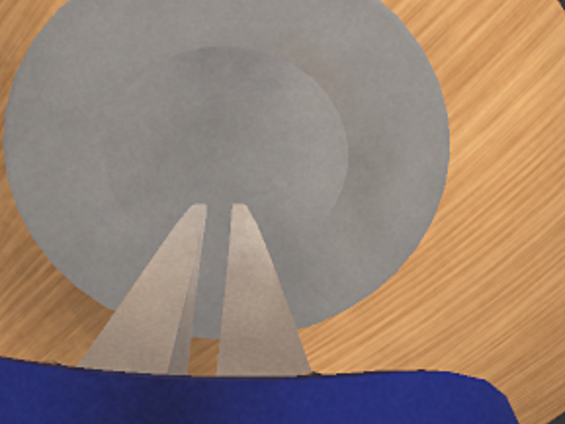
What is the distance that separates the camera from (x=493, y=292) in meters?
0.281

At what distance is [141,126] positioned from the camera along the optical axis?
7.71 inches

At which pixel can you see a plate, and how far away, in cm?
(227,126), 19.9 cm

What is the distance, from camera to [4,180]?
0.211 m

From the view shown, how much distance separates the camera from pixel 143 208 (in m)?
0.220

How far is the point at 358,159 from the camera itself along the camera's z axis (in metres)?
0.211

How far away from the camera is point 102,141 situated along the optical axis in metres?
0.198

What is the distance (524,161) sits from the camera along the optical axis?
0.748 feet
